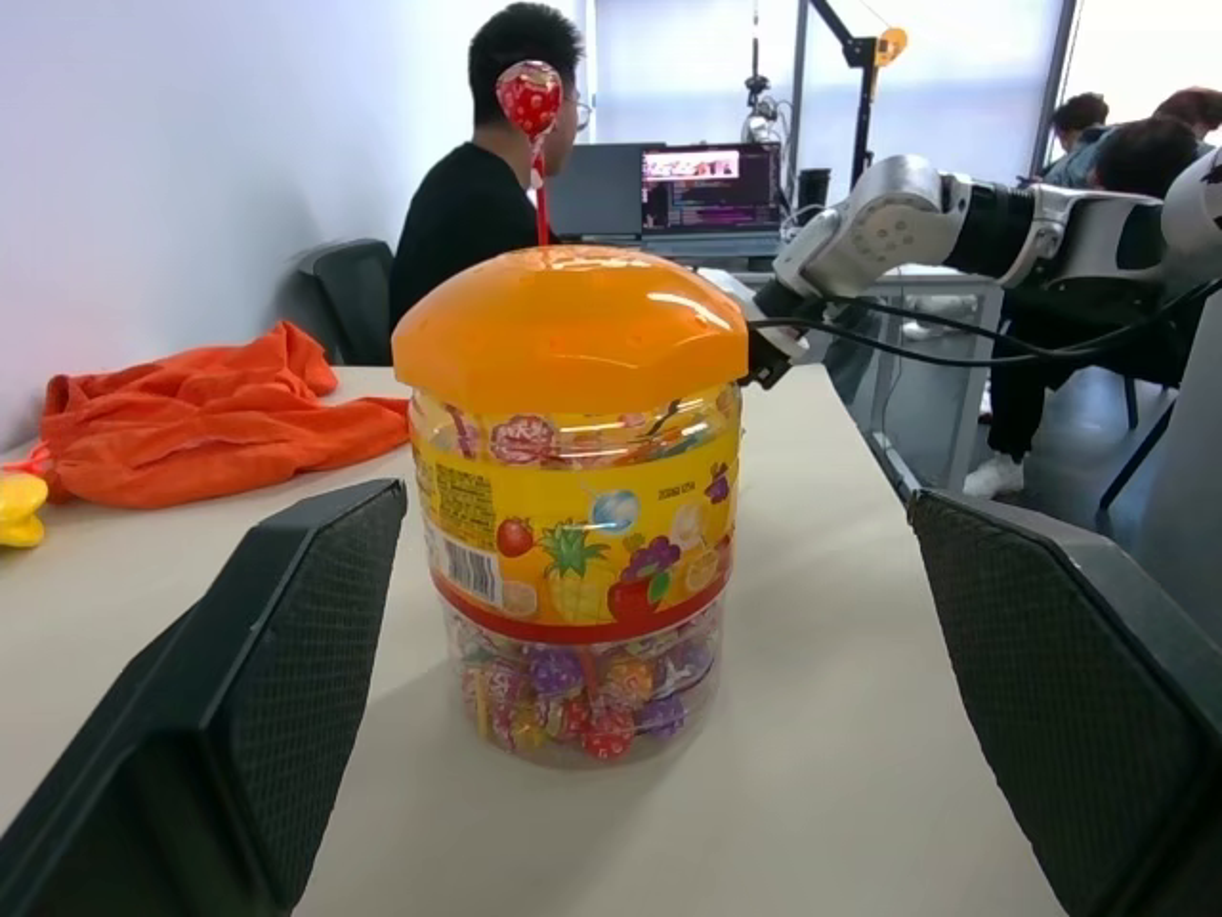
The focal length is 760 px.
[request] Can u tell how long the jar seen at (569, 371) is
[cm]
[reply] 21.0 cm
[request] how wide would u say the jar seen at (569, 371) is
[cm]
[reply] 12.2 cm
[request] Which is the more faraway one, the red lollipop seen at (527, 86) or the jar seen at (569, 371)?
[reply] The red lollipop
